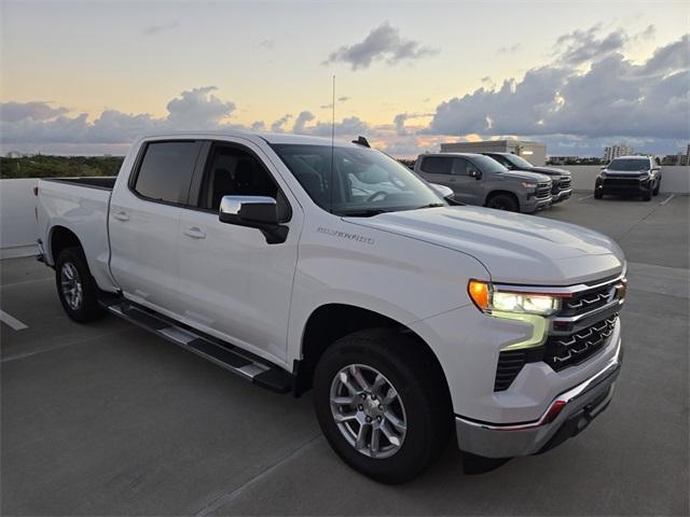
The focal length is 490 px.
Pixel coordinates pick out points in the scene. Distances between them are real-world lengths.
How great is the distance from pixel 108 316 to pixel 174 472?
3.12 m

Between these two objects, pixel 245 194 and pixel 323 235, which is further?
pixel 245 194

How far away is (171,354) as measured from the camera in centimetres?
433

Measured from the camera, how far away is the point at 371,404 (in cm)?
258

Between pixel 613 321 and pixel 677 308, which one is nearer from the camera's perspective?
pixel 613 321

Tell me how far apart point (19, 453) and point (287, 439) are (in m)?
1.55

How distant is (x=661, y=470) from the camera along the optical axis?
280cm

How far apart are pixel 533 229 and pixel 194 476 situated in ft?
7.61

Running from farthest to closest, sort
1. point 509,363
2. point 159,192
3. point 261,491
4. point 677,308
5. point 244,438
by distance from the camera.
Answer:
point 677,308 > point 159,192 > point 244,438 > point 261,491 > point 509,363

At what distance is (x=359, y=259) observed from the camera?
2.54 metres

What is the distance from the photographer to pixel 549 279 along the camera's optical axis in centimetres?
217

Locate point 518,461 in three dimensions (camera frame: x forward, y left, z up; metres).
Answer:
(2.87, -1.01, -1.18)

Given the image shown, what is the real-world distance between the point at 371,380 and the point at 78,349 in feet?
10.3

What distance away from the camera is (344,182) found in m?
3.34

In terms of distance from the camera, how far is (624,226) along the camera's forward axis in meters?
13.0

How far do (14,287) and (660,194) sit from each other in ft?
85.7

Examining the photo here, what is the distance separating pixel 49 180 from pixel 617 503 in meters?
5.84

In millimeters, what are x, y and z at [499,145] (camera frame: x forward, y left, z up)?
(31531, -9877, 7192)

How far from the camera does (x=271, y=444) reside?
301cm

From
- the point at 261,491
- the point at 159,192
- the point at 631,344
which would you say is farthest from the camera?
the point at 631,344

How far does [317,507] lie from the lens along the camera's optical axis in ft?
8.09

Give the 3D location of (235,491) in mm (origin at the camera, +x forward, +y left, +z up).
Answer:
(2578, 571, -1218)

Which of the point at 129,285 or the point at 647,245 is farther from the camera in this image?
the point at 647,245
